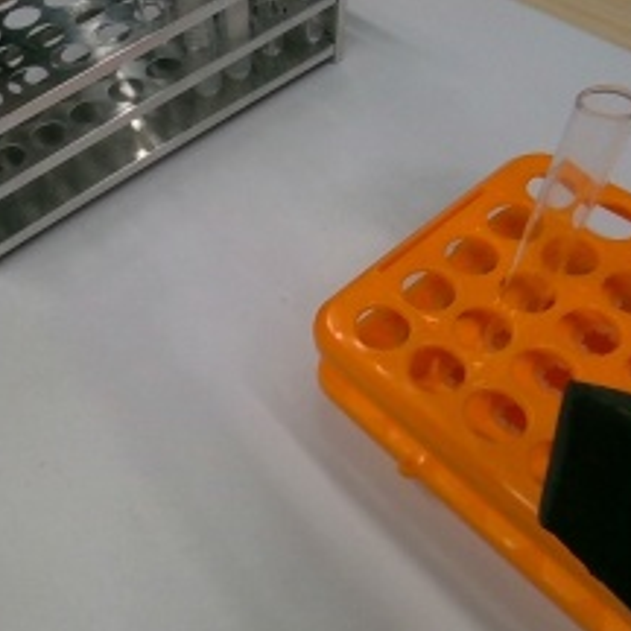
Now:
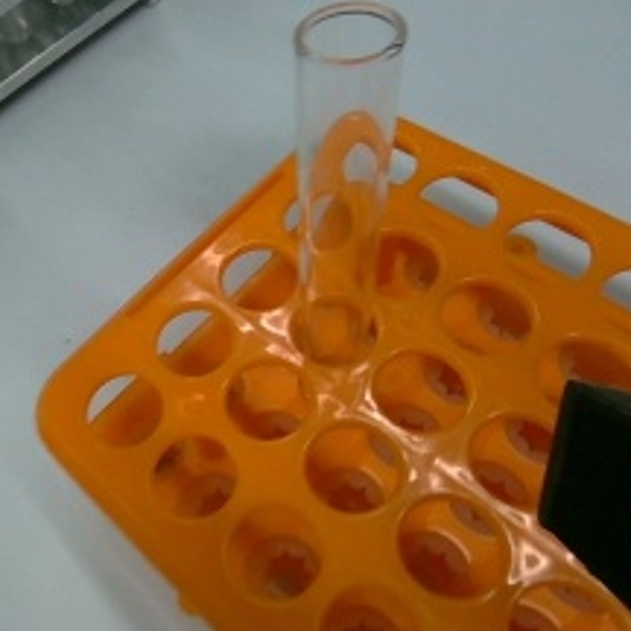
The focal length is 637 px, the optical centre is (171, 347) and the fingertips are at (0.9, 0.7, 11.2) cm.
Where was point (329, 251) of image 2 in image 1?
[530, 242]
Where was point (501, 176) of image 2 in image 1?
out of view
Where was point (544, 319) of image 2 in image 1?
out of view
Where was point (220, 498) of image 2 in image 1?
[451, 383]
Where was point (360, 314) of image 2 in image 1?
[545, 283]
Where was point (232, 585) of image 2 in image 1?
[467, 428]
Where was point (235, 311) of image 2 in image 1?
[456, 274]
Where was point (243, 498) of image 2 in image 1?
[471, 383]
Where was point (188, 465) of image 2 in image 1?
[421, 366]
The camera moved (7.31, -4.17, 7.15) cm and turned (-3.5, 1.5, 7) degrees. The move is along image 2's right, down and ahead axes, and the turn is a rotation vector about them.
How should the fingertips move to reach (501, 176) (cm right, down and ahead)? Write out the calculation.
Same point in image 1: out of view, so can't triangulate
Depth ≈ 15.0 cm
Right of the camera = (x - centre x) * depth / focal length = (501 - 171) * 15.0 / 637 = 7.8 cm
Down from the camera = (y - centre y) * depth / focal length = (176 - 347) * 15.0 / 637 = -4.0 cm
From the fingertips = (right, down, depth) - fingertips = (7.8, -4.0, 15.0) - (0.9, 0.7, 11.2) = (6.9, -4.7, 3.8) cm
Between the fingers? no
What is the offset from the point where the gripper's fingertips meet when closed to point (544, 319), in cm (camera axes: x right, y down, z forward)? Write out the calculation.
Same point in image 1: out of view, so can't triangulate
Depth ≈ 13.2 cm
Right of the camera = (x - centre x) * depth / focal length = (544 - 171) * 13.2 / 637 = 7.7 cm
Down from the camera = (y - centre y) * depth / focal length = (319 - 347) * 13.2 / 637 = -0.6 cm
From the fingertips = (right, down, depth) - fingertips = (7.7, -0.6, 13.2) - (0.9, 0.7, 11.2) = (6.8, -1.3, 2.0) cm
Between the fingers? no
